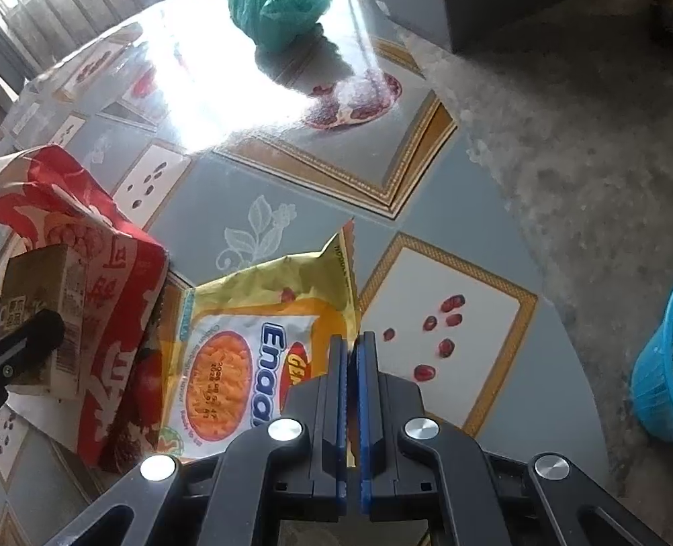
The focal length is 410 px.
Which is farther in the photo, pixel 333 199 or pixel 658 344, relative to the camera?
pixel 658 344

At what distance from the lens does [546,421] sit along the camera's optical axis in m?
0.126

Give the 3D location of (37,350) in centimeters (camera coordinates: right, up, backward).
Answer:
(-13.4, -3.7, -14.7)

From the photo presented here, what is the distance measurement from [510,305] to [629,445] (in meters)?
0.518

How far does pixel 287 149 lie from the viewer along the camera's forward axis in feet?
0.727

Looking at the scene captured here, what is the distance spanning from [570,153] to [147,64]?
72.1 cm

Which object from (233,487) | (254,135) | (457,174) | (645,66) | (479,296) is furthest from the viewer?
(645,66)

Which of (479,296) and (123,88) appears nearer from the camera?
(479,296)

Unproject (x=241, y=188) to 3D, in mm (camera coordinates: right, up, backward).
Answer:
(-52, 46, -219)

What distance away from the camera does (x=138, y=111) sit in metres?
0.304

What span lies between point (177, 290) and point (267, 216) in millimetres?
60

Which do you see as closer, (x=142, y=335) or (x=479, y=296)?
(x=479, y=296)

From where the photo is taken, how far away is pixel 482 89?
80.9 centimetres

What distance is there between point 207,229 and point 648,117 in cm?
90.6

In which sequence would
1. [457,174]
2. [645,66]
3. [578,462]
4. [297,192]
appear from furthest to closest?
[645,66] > [297,192] > [457,174] > [578,462]

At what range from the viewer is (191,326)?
0.151m

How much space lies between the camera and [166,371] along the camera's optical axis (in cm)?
18.2

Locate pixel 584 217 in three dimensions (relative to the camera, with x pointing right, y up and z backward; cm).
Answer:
(42.6, 9.1, -61.7)

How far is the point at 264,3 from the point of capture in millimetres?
234

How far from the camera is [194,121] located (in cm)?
26.6

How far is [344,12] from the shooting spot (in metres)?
0.279

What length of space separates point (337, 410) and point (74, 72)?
1.939ft

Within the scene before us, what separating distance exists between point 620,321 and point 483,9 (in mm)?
787
